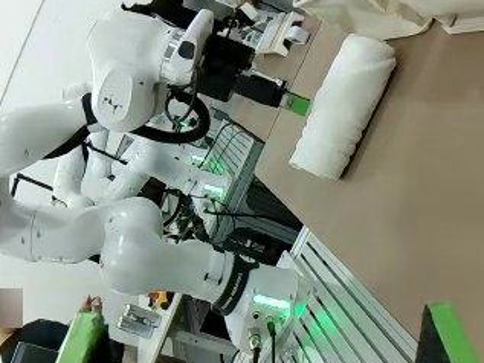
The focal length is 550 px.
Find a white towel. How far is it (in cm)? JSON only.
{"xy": [344, 104], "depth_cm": 73.8}
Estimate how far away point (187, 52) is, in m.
0.732
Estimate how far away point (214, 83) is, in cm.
77.4
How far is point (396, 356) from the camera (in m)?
0.727
